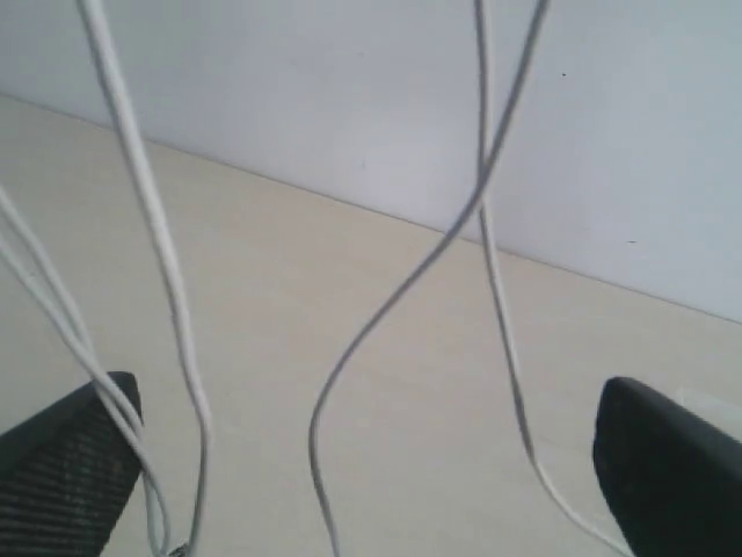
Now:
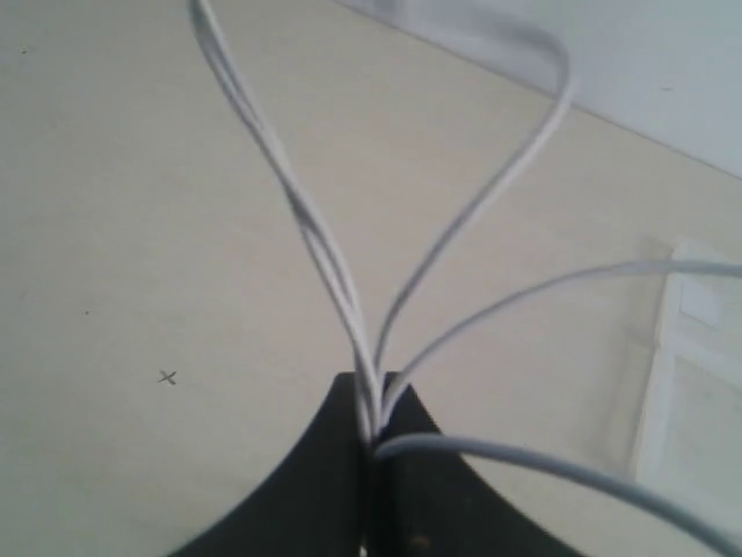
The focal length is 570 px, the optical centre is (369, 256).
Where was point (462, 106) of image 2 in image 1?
[441, 277]
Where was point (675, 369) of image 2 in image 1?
hidden
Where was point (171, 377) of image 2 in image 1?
out of view
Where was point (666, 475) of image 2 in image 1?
out of view
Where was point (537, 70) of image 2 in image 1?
[506, 237]
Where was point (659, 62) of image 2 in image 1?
[615, 221]
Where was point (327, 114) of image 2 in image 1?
[315, 300]
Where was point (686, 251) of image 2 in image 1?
[685, 399]
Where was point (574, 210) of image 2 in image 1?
[565, 369]
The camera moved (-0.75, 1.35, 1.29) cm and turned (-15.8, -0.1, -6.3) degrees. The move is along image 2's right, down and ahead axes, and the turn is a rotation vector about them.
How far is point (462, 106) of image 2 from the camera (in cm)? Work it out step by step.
Match in image 1: (441, 277)
Lens distortion: small
Corrected for the turn = (441, 277) rotated by (15.8, 0.1, 6.3) degrees = (450, 126)
Parallax in y = 126 − 106 = 20 px
Pixels from centre = 126 − 256 = -130 px
Depth = (focal length × move down − pixels from centre × move ahead) ÷ parallax = (570 × 1.35 − (-130) × 1.29) ÷ 20 = (769.5 − (-167.7)) ÷ 20 = 937.2 ÷ 20 = 46.9 cm
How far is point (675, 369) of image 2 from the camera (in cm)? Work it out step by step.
Match in image 1: hidden, so can't triangulate
Estimated depth ≈ 33.4 cm
